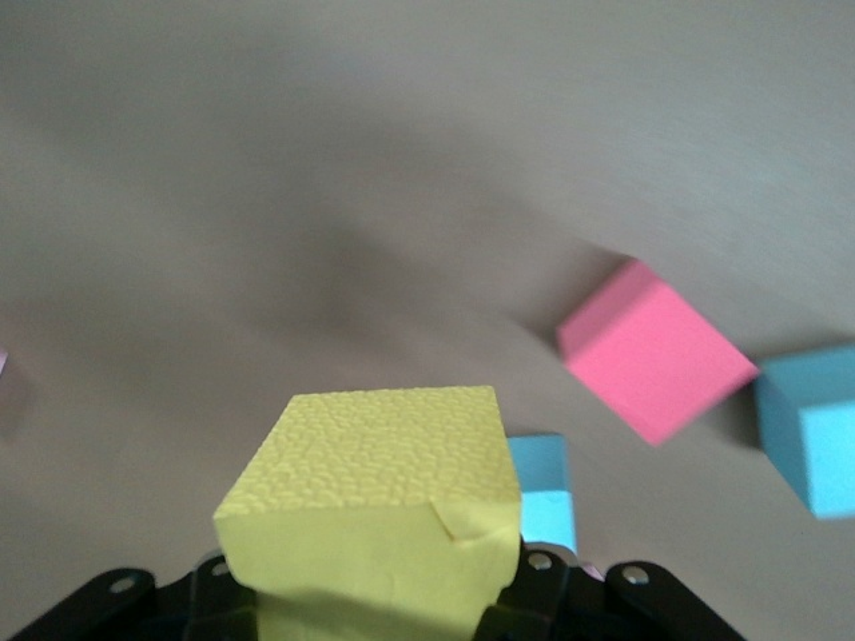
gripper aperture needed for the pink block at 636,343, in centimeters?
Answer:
5.9 centimeters
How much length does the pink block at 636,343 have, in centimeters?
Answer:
8.3 centimeters
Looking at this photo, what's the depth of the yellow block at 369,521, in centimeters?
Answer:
9.8 centimeters
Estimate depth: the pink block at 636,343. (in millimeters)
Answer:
238 millimeters
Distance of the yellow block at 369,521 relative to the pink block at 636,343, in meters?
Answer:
0.179 meters
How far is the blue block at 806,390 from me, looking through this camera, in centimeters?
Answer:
25.3 centimeters
